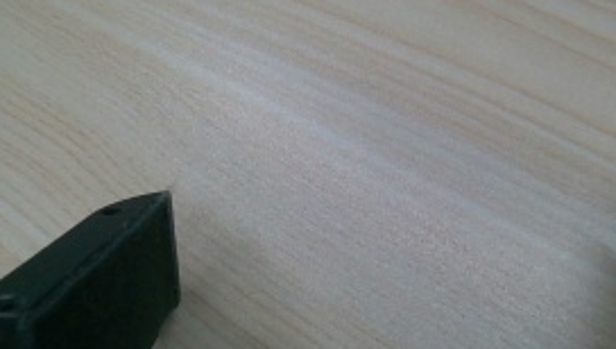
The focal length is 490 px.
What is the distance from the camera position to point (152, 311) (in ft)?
0.258

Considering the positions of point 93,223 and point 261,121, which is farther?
point 261,121

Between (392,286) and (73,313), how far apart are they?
58 mm

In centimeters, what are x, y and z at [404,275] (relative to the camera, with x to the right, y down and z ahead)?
(2.0, 2.0, 9.8)

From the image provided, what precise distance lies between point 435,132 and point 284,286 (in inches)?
1.92

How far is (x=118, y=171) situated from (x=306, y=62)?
0.051 metres

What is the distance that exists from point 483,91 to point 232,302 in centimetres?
7.5

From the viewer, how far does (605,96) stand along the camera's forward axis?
0.369ft

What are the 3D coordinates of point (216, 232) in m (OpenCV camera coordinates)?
(-0.019, 0.012, 0.107)

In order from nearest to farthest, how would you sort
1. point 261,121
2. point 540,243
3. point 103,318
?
point 103,318 < point 540,243 < point 261,121

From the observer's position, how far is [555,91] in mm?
114

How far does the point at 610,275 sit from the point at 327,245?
0.058 metres

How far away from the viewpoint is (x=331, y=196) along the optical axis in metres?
0.108

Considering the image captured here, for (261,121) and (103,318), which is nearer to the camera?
(103,318)

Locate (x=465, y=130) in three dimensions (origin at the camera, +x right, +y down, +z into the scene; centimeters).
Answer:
(3.7, -1.0, 11.2)

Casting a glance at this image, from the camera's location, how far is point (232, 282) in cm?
10.1

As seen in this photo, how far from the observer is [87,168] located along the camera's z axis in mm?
117

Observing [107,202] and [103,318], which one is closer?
[103,318]

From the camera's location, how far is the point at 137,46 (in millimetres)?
133

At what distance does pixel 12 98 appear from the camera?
128 millimetres

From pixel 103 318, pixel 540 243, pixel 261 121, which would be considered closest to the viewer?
pixel 103 318

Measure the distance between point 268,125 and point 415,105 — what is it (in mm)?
35

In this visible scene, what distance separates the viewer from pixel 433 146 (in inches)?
4.36
